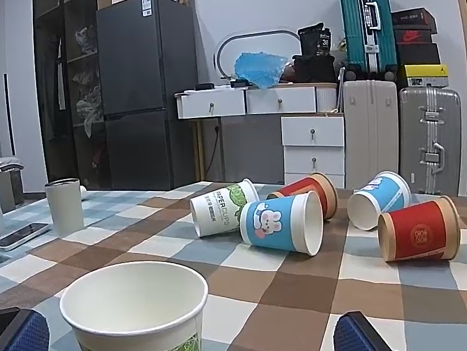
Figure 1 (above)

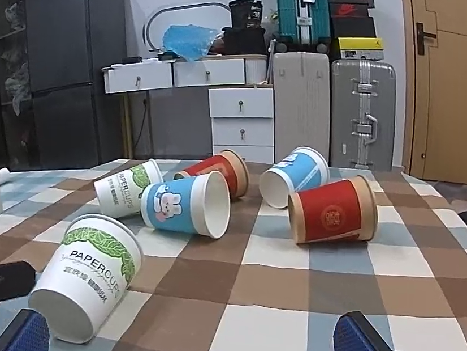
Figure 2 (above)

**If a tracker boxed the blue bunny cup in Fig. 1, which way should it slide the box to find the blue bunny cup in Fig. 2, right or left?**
left

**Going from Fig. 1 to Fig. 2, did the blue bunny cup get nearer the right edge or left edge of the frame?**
left edge

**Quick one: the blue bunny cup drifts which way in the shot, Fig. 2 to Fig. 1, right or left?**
right

